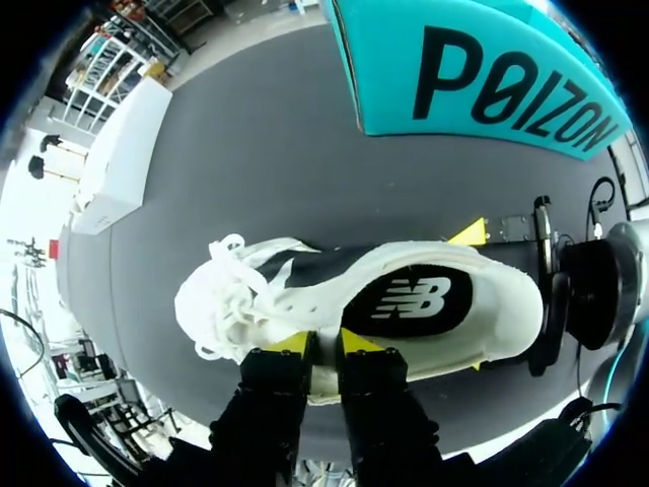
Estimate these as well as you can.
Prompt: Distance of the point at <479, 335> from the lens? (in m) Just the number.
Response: 0.102

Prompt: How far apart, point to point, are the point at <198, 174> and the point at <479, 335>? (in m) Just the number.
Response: 0.348

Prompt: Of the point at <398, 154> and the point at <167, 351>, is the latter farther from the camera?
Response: yes

